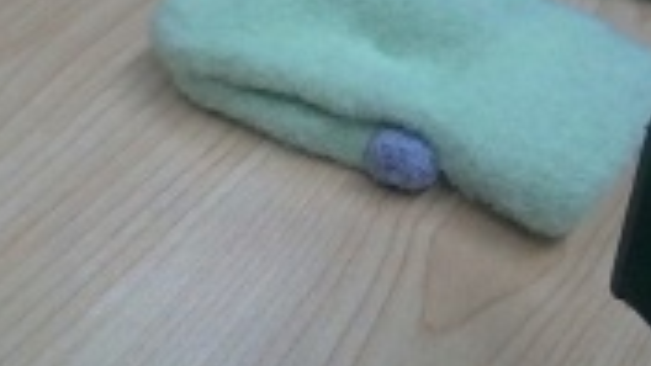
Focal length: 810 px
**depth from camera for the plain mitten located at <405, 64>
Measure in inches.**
The camera sees the plain mitten located at <405, 64> at a depth of 7.3 inches.

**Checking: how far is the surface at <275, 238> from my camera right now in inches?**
Relative to the camera, the surface at <275, 238> sits at a depth of 6.7 inches.

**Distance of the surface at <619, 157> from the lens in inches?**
The surface at <619, 157> sits 6.8 inches from the camera.

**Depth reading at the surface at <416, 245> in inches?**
From where the picture was taken, the surface at <416, 245> is about 6.8 inches away.

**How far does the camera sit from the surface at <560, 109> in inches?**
The surface at <560, 109> sits 7.0 inches from the camera.

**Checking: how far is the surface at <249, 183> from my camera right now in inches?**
The estimated depth of the surface at <249, 183> from the camera is 7.2 inches.

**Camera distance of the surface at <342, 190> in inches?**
By my estimate, the surface at <342, 190> is 7.2 inches from the camera.

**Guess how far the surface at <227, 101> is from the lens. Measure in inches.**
The distance between the lens and the surface at <227, 101> is 7.5 inches.

